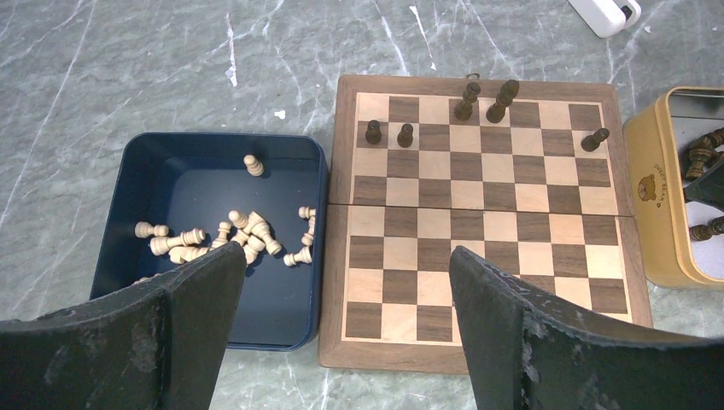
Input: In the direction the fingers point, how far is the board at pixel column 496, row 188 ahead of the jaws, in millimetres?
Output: 156mm
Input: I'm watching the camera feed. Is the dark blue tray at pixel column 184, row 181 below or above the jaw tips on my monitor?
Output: Above
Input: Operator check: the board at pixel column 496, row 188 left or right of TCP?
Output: Right
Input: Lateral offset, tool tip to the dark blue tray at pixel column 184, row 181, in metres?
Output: 0.180m left
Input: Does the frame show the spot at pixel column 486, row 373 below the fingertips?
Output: Yes
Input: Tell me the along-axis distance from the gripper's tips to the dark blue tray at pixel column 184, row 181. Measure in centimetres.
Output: 18.1cm
